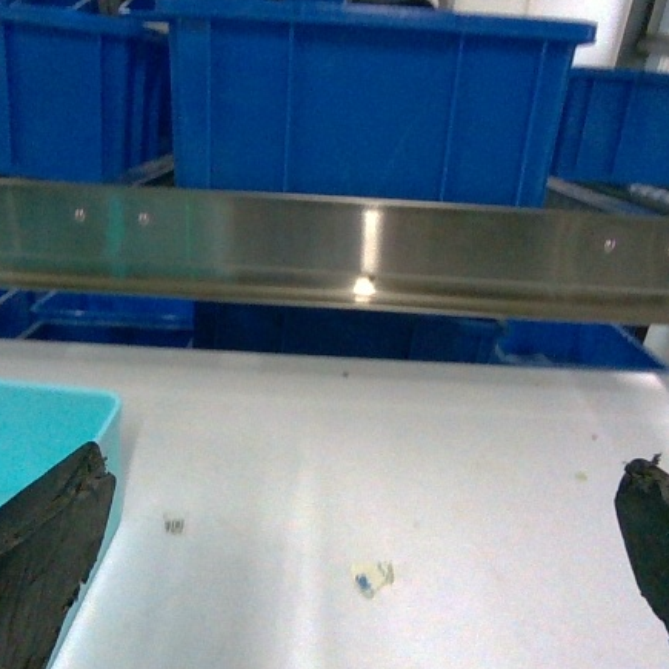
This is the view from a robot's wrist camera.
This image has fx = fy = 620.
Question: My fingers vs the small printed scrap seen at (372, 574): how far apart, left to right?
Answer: right: 3.1 centimeters

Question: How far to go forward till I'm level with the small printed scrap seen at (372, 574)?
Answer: approx. 19.5 centimeters

